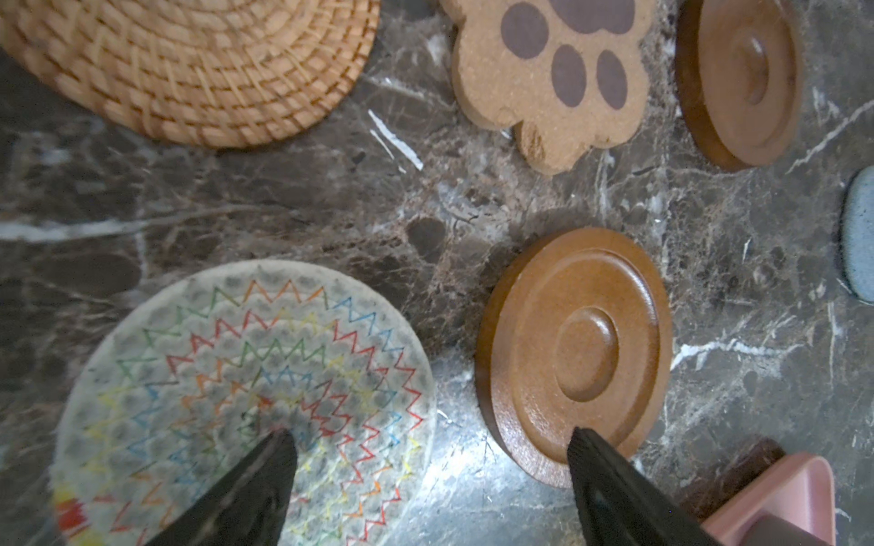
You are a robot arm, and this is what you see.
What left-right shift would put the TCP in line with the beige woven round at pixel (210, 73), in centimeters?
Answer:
Roughly 6.3cm left for the beige woven round at pixel (210, 73).
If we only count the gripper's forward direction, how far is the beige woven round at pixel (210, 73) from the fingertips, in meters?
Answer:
It's 0.042m.
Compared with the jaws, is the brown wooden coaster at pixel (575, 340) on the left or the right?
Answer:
Should be right.
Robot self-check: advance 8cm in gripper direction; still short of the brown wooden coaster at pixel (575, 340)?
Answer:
No
